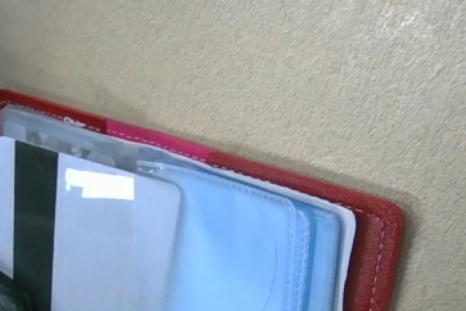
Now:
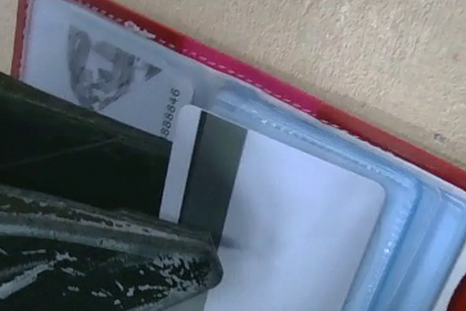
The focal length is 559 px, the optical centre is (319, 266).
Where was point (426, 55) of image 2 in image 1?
out of view
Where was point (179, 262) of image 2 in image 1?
moved
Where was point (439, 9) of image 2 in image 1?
out of view
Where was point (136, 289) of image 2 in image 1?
moved
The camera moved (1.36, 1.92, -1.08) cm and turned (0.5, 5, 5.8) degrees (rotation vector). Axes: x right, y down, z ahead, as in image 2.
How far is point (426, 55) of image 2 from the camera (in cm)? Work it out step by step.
Match in image 1: out of view, so can't triangulate
Estimated depth ≈ 12.5 cm
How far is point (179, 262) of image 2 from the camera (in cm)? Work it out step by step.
Match in image 1: it moved, so can't triangulate
Estimated depth ≈ 12.1 cm
